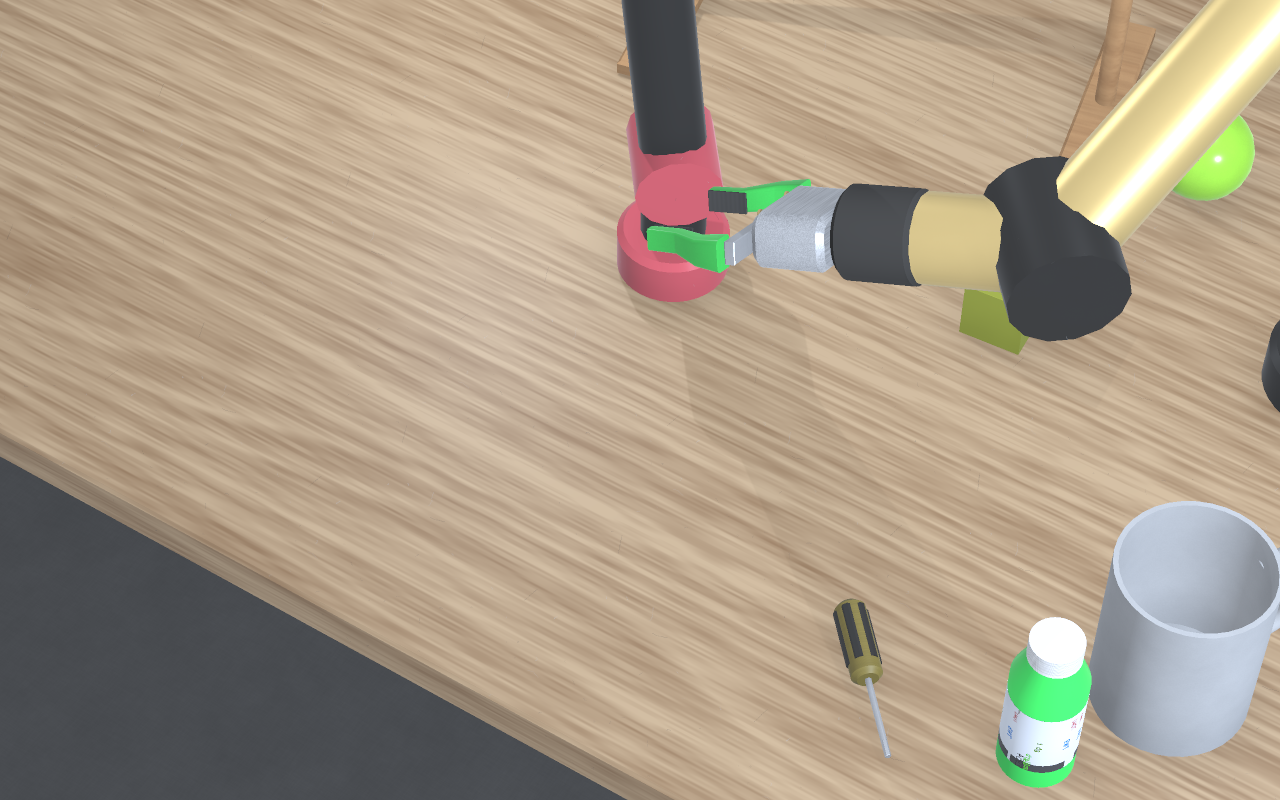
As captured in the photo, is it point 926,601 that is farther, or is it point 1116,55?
point 1116,55

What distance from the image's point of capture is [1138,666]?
154.6 cm

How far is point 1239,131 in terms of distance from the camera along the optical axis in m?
1.828

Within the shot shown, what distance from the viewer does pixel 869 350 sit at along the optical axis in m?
1.781

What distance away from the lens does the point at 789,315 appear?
1799mm

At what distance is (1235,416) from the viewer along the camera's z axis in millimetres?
1749

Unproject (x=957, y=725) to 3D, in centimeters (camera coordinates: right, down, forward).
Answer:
(17.6, 18.0, 160.5)

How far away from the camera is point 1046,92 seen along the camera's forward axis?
1.928 m

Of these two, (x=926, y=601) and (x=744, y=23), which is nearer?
(x=926, y=601)

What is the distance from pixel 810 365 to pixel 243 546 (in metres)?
0.362

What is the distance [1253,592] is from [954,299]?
0.315m

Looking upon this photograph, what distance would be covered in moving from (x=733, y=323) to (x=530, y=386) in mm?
135

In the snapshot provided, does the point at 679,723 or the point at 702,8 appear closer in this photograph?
the point at 679,723

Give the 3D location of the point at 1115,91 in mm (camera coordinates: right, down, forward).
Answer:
(311, -201, 1895)

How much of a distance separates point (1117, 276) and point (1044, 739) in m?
0.260

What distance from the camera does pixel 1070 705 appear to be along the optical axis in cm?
152.3

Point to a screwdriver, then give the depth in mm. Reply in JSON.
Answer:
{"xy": [861, 653], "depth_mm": 1612}

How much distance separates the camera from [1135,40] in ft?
6.374
